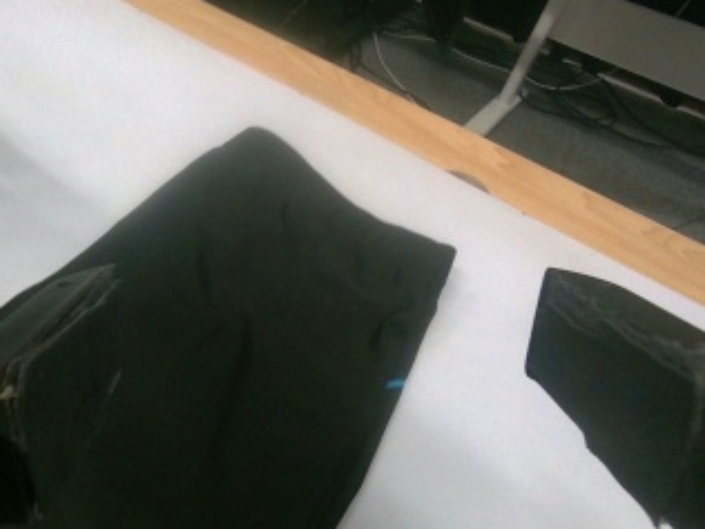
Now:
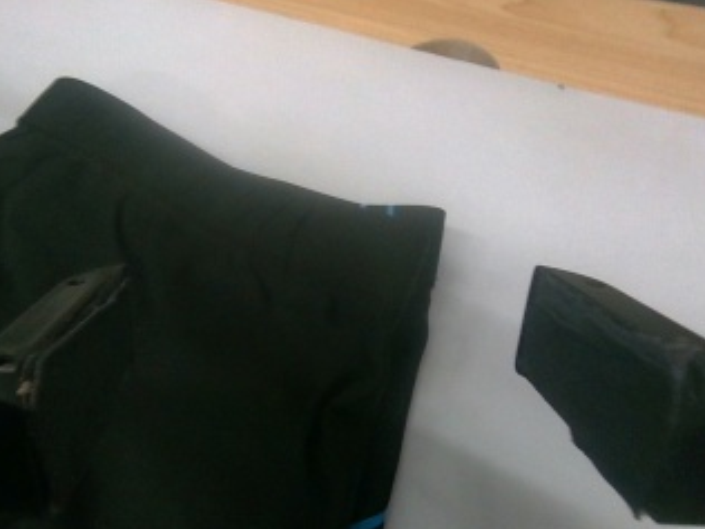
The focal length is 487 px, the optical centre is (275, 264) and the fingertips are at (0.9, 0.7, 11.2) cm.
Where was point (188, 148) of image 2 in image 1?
[325, 183]
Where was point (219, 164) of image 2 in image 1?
[342, 197]
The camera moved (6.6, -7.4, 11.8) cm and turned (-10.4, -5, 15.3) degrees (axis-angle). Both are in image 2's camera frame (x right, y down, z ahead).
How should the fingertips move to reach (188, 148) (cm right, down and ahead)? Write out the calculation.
In image 1: (325, 183)
Lens distortion: small
Without the rotation = (325, 183) rotated by (10.4, 5, -15.3) degrees = (335, 71)
Shift in x = 335 - 188 = 147 px
Pixels from centre = 335 - 275 = 60 px
Depth = (focal length * move right - pixels from centre * move ahead) / shift = (487 * 6.6 - 60 * 11.8) / 147 = (3214.2 - 708) / 147 = 2506.2 / 147 = 17.0 cm
Right of the camera = (x - centre x) * depth / focal length = (188 - 275) * 17.0 / 487 = -3.0 cm
Down from the camera = (y - centre y) * depth / focal length = (148 - 264) * 17.0 / 487 = -4.0 cm
Offset = (right, down, depth) - fingertips = (-3.0, -4.0, 17.0) - (0.9, 0.7, 11.2) = (-3.9, -4.7, 5.8) cm
Between the fingers? no
